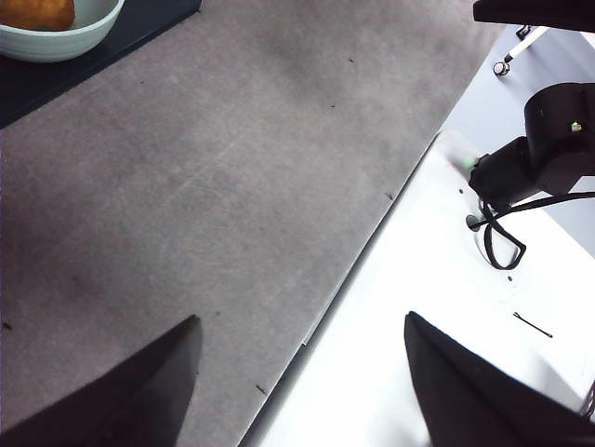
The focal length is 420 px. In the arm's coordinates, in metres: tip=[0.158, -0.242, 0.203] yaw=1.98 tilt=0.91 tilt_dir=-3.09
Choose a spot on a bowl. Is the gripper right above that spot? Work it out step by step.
Bowl: pixel (70, 37)
Where the gripper would land: (191, 391)
Offset right in the image ≈ -0.111 m
Offset up in the image ≈ 0.195 m
Image right, in the arm's axes = (cos(yaw), sin(yaw)) = (cos(1.98), sin(1.98)) = (-0.398, 0.917)
Image up, in the arm's axes = (-sin(yaw), cos(yaw)) = (-0.917, -0.398)
Move = offset right × image right + offset up × image up = -0.111 × (-0.398, 0.917) + 0.195 × (-0.917, -0.398) = (-0.135, -0.179) m
Goal = tip + move = (0.158, -0.242) + (-0.135, -0.179) = (0.023, -0.421) m
Length of the move = √((-0.135)² + (-0.179)²) = 0.224 m
Lined up (within 0.02 m)? 0.224 ≥ 0.02, so no
